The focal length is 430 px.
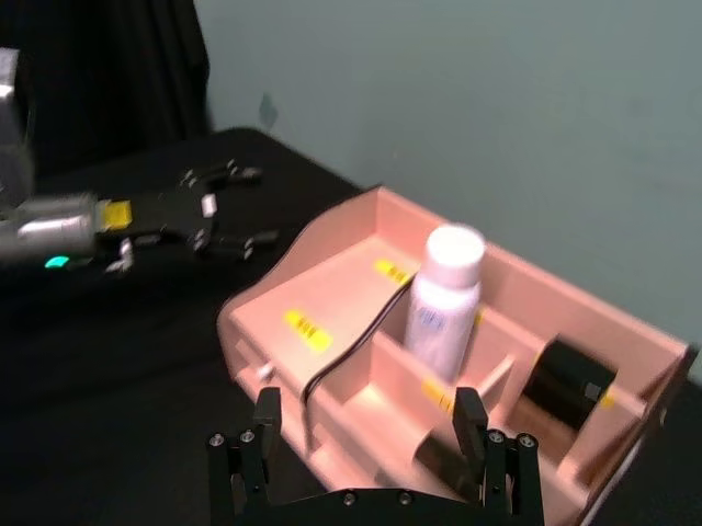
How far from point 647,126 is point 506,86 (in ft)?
0.459

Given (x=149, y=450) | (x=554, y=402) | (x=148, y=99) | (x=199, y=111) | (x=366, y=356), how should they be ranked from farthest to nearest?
(x=199, y=111)
(x=148, y=99)
(x=149, y=450)
(x=366, y=356)
(x=554, y=402)

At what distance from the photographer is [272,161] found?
2.521 ft

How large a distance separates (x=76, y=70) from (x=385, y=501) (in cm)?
101.1

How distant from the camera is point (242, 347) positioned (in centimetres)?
37.6

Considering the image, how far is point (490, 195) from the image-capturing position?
1.706ft

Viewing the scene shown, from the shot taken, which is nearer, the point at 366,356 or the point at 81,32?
the point at 366,356

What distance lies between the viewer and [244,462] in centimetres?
12.9

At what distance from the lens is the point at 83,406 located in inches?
15.05

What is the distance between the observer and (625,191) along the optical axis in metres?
0.401

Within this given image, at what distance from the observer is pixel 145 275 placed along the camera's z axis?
52.3cm

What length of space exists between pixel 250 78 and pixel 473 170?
1.697 ft

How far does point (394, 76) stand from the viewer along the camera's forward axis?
0.555m

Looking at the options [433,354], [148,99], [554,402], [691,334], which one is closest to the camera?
[554,402]

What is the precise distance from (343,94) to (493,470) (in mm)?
609

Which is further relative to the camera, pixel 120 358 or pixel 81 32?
pixel 81 32

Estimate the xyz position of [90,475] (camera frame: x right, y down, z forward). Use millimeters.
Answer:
(-202, 166, 336)

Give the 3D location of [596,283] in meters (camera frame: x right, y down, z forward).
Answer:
(0.267, 0.022, 0.463)

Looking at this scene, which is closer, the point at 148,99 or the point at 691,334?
the point at 691,334

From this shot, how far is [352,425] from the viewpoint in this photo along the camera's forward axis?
0.897 feet

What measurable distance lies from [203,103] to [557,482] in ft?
3.371

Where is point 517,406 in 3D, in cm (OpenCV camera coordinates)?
(10.8, 9.2, 27.6)

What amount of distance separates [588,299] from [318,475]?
24.0 cm
